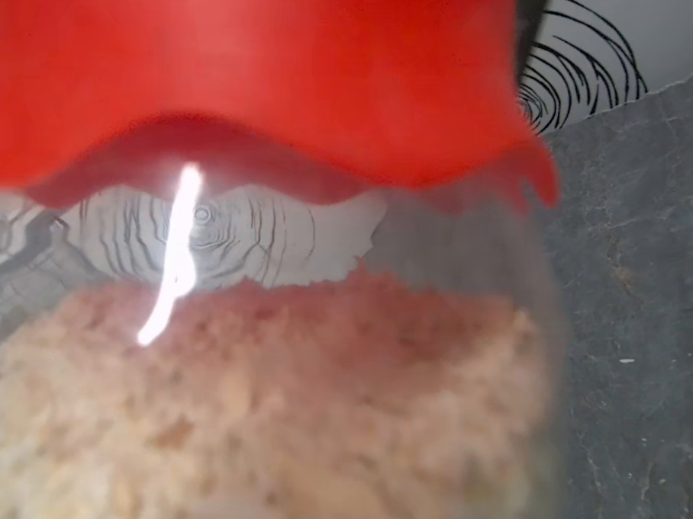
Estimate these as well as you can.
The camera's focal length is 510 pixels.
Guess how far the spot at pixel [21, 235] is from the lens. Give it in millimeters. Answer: 54 mm from the camera.
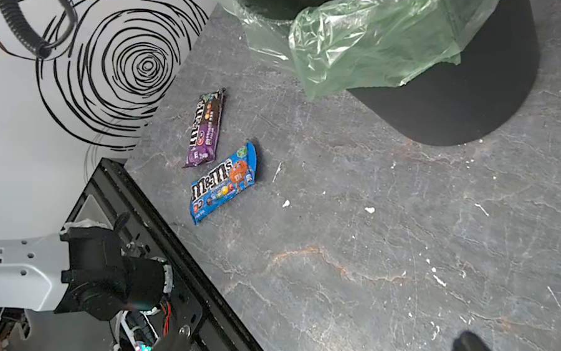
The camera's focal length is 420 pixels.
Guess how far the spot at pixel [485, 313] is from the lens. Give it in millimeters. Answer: 363 mm from the camera.
